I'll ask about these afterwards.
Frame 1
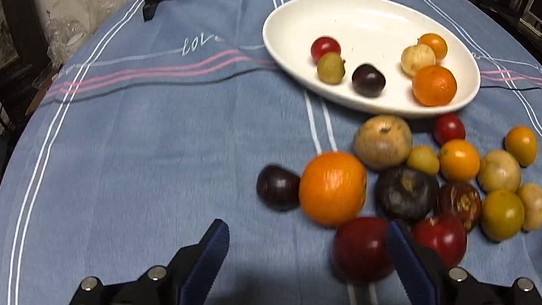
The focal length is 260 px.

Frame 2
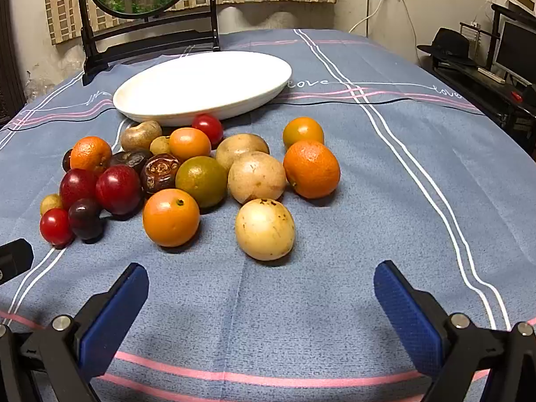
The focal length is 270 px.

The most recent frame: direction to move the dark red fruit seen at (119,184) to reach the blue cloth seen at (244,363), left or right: right
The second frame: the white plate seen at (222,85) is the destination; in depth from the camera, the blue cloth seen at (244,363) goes farther
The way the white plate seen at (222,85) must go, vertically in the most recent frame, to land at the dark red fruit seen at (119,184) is down.
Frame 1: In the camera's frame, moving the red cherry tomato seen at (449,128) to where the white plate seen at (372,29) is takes 3 centimetres to the left, 15 centimetres up and 12 centimetres forward.
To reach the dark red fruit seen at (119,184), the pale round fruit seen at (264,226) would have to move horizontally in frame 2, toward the left.
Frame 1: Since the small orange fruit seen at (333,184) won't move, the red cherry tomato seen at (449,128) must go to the left in the image to meet it.
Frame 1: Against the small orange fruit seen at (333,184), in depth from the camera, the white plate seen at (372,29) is farther.
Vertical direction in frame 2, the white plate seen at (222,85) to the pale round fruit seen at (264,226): down.
